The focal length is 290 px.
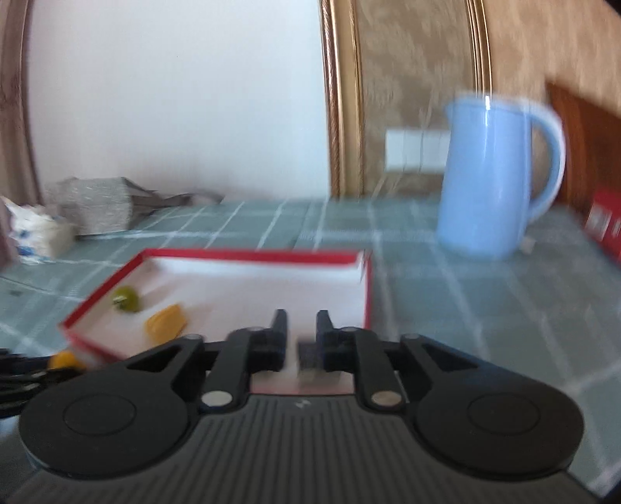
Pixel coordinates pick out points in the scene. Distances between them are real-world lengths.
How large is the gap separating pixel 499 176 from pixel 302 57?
554 millimetres

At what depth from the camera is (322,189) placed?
0.771 metres

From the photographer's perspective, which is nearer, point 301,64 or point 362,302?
point 362,302

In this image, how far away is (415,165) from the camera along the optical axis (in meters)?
0.626

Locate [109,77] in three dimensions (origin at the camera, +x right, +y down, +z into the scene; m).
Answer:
(-0.627, -0.550, 0.670)

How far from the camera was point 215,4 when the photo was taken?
1.840 feet

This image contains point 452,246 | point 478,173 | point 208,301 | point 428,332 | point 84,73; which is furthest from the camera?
point 84,73

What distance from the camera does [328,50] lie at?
0.525 metres

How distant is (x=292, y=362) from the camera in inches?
9.06

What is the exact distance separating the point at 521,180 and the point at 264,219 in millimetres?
448

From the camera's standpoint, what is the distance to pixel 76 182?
51.0cm

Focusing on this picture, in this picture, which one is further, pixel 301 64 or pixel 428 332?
pixel 301 64

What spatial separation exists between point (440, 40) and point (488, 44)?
13.3 cm

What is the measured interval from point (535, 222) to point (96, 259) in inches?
34.13

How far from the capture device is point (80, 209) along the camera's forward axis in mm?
519

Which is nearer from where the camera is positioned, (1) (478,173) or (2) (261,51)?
(1) (478,173)

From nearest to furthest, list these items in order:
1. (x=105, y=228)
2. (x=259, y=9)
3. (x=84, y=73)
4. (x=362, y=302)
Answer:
(x=362, y=302), (x=105, y=228), (x=259, y=9), (x=84, y=73)

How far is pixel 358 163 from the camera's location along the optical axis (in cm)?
63.6

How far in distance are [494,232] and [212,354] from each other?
0.412 metres

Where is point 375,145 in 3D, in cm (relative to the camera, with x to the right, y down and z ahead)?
(17.0, -22.9, 62.0)

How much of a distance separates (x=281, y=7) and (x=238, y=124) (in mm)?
349

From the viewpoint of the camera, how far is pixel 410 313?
285 mm

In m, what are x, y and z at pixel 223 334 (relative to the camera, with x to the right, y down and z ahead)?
(-0.077, 0.089, 0.272)
